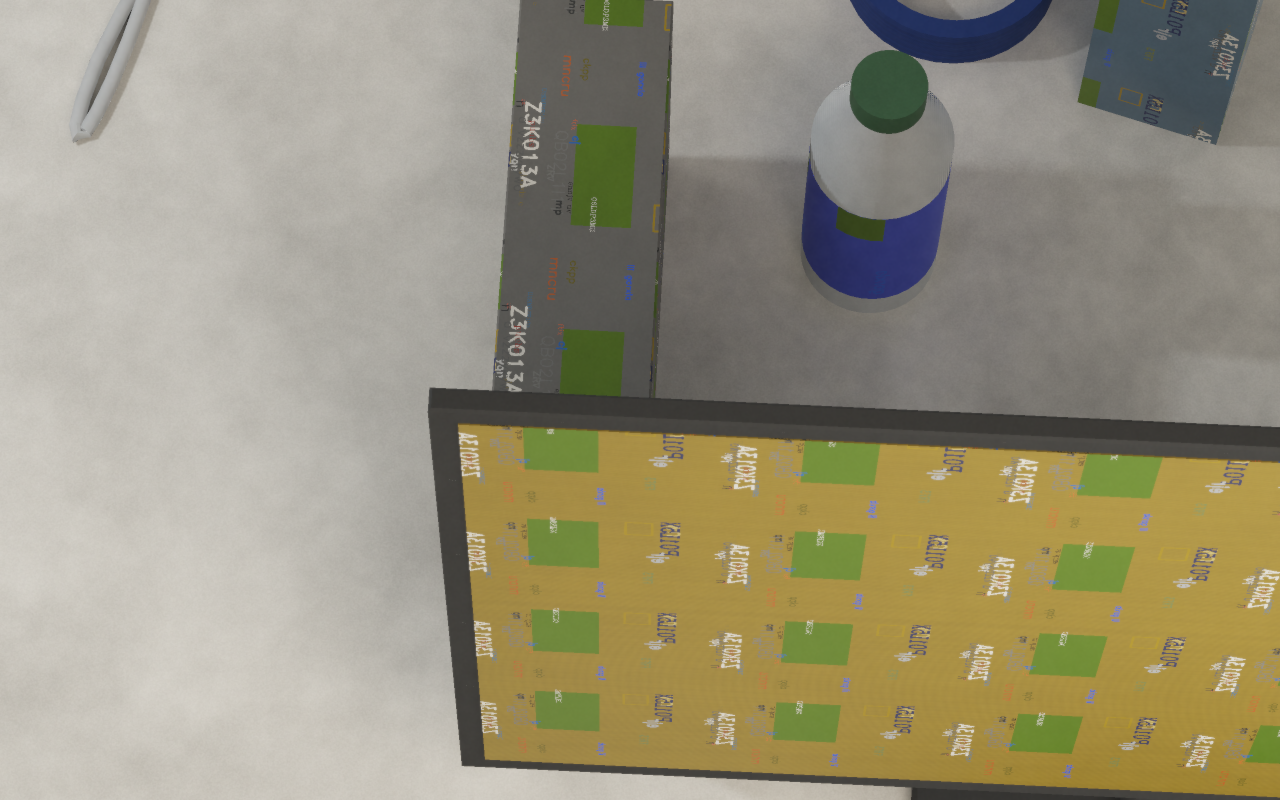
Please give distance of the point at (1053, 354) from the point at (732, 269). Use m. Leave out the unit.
0.14
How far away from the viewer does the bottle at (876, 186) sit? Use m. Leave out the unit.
1.79
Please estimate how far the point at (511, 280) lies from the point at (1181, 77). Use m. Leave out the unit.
0.32
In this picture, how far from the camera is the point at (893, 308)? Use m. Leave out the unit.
1.90
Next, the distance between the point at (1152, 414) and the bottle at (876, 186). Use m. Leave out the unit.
0.17
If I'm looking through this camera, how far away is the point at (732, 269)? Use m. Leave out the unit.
1.90
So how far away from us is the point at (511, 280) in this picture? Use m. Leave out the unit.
1.74
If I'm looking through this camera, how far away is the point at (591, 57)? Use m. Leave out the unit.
1.78
